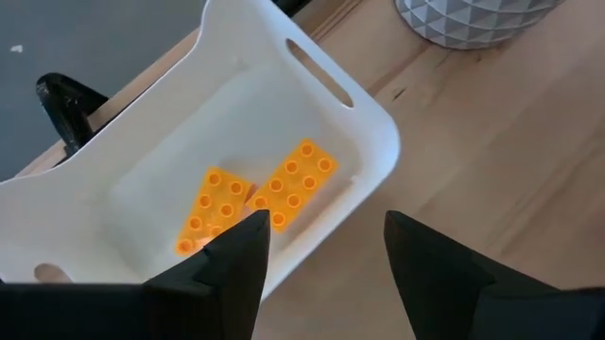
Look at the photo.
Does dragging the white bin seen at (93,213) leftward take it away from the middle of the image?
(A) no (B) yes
B
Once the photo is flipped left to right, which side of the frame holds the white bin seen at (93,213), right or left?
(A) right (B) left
A
